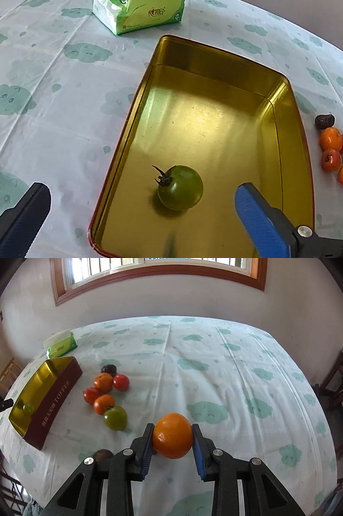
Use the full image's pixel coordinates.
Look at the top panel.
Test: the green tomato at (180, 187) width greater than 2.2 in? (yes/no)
No
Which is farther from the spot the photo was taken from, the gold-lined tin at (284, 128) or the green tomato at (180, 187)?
Of the two, the gold-lined tin at (284, 128) and the green tomato at (180, 187), the farther is the gold-lined tin.
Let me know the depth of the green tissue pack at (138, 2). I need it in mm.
The depth of the green tissue pack at (138, 2) is 299 mm.
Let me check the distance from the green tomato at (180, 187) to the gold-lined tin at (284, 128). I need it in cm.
The vector from the green tomato at (180, 187) to the gold-lined tin at (284, 128) has a length of 16.1 cm.
